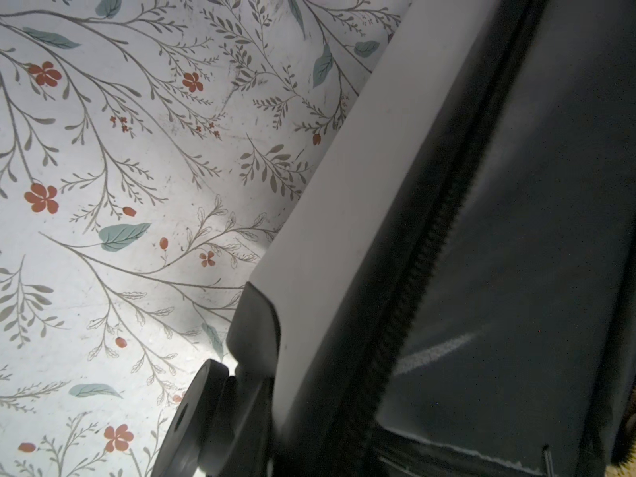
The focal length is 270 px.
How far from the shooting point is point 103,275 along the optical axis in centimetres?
17.7

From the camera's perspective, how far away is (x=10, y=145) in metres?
0.156

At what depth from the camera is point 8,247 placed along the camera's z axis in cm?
15.6

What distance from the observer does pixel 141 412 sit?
0.187m

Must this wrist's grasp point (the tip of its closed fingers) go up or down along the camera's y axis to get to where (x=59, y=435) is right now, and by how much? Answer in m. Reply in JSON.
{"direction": "down", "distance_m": 0.073}

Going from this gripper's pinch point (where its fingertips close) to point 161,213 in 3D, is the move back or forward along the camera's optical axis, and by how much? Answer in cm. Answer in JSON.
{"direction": "forward", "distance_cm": 9.8}

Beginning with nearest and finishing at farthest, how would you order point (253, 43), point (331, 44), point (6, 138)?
point (6, 138)
point (253, 43)
point (331, 44)

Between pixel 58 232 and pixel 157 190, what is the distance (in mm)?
66

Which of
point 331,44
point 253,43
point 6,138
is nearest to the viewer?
point 6,138

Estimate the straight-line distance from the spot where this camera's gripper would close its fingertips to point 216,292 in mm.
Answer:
137

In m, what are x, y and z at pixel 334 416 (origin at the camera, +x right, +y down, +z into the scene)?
(0.004, 0.041, 0.066)

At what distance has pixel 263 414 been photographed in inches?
2.74

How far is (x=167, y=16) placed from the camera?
192 mm

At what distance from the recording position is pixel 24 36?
0.158 metres

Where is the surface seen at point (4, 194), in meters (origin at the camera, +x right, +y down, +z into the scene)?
(-0.198, -0.026, 0.155)

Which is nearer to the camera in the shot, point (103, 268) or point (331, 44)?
point (103, 268)

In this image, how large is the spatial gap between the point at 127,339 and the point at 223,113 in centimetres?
17.5

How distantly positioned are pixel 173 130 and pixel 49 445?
0.218 metres

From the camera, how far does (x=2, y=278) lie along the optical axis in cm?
15.5

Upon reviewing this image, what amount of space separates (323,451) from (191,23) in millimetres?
262

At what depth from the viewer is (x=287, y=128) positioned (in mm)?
231

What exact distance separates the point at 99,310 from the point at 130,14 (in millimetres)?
197

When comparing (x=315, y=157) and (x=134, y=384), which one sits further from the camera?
(x=315, y=157)

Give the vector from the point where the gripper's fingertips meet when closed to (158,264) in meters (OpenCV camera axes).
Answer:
(-0.112, -0.033, 0.098)

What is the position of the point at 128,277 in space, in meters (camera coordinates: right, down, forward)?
(-0.137, 0.026, 0.183)
